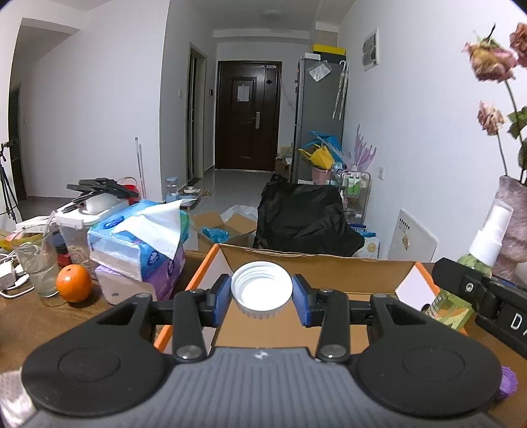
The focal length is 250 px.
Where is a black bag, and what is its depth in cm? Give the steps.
Location: (299, 217)
Endpoints: (258, 210), (346, 222)
Size in the image = sqrt((346 - 258)^2 + (222 - 210)^2) = 89 px
Physical size: about 49.3 cm
Distance from the camera = focal length * physical size / size in the image = 250 * 49.3 / 89 = 138.5 cm
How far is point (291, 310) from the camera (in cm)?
33.7
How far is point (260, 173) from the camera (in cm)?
441.4
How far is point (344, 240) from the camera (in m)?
1.231
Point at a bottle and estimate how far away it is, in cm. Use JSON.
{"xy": [173, 180], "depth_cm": 261.1}
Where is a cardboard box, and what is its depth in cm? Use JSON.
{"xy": [361, 278], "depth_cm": 36.0}
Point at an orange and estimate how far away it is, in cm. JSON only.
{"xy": [74, 281], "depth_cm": 28.0}
